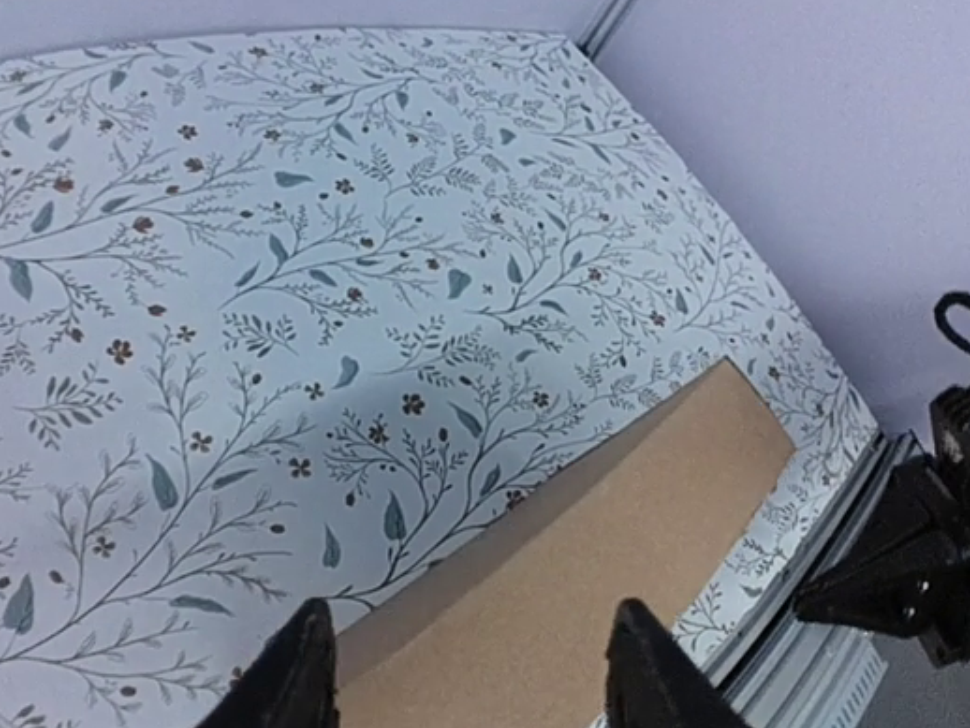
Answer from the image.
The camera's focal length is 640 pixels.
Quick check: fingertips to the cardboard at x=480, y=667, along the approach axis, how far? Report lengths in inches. 2.0 in
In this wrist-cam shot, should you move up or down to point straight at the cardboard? down
